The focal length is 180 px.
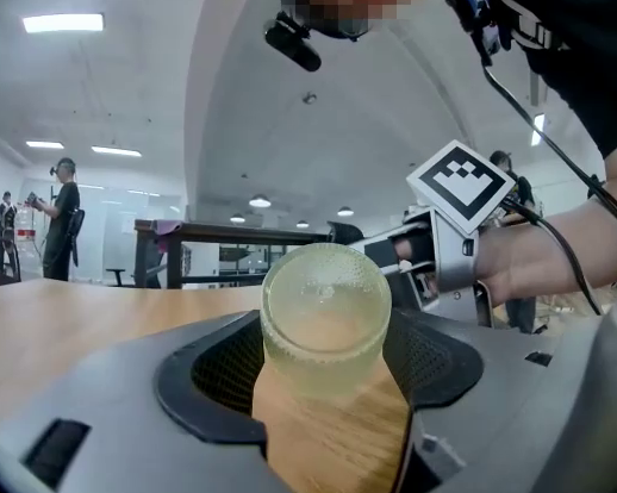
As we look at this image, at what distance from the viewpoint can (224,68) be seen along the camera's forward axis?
1.69 meters

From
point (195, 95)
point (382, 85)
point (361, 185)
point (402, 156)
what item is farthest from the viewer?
point (361, 185)

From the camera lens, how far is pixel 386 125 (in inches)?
113.08

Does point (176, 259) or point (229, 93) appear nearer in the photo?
point (176, 259)

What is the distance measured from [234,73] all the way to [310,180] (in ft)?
11.30

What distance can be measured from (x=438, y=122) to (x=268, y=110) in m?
3.35

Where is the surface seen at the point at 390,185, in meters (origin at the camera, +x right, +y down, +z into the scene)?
(2.663, -1.967, 5.266)

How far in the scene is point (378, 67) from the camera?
1.69 m

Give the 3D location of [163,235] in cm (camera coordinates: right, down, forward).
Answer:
(-60.7, -3.2, 64.5)

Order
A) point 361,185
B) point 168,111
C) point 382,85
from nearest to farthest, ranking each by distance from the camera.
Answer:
point 382,85 < point 168,111 < point 361,185

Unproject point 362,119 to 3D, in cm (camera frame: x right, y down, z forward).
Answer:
(100.9, -237.1, 277.2)

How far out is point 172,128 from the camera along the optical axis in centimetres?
292.5

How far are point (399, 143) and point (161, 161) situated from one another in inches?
242.51

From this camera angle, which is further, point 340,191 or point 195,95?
point 340,191

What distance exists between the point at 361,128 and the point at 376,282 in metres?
3.87

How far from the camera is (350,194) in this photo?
5.94 metres

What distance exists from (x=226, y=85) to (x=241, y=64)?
433mm

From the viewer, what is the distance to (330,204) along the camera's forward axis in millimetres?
6488

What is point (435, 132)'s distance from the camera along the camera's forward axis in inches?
112.73

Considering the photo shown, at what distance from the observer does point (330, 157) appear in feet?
13.02

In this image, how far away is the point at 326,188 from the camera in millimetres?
5510

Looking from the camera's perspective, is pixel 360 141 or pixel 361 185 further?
pixel 361 185

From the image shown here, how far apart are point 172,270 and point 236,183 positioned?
496.1 cm
